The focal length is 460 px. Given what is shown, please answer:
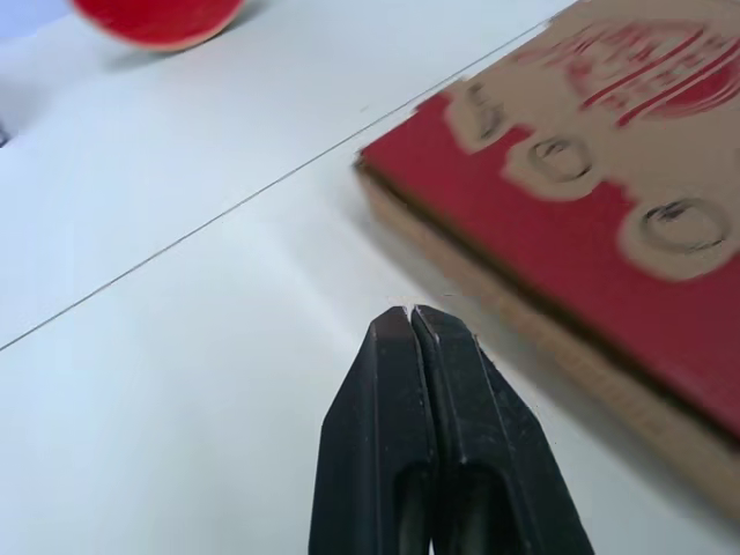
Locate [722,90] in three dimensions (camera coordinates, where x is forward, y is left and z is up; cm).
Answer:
(17.7, -13.8, 7.4)

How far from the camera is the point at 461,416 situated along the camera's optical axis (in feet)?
0.200

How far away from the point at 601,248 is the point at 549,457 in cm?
10.7

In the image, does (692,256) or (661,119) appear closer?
(692,256)

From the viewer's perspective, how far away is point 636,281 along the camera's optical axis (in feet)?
0.453

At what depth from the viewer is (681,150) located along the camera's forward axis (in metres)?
0.164

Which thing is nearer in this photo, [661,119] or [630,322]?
[630,322]

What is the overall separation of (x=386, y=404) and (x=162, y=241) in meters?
0.211

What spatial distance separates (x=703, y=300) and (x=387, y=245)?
13.2cm

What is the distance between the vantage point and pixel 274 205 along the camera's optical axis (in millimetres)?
242

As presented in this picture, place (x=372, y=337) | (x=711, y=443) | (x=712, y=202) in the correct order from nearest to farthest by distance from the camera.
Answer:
(x=372, y=337) < (x=711, y=443) < (x=712, y=202)

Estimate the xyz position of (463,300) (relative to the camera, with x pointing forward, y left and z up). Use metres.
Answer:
(0.204, -0.041, -0.010)

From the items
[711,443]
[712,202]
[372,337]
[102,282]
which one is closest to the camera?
[372,337]

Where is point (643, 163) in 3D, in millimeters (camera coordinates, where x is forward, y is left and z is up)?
(164, -99, 42)

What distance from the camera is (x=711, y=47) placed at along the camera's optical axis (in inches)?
7.59

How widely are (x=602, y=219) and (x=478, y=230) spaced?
0.137 feet

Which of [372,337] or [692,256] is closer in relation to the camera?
[372,337]

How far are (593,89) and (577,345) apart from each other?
0.119 metres

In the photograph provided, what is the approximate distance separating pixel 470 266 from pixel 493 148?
0.053 m

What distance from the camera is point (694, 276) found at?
0.135 meters

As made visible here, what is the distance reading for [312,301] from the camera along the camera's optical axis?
21.8 cm

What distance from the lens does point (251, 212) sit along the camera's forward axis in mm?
241

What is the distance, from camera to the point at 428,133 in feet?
0.647
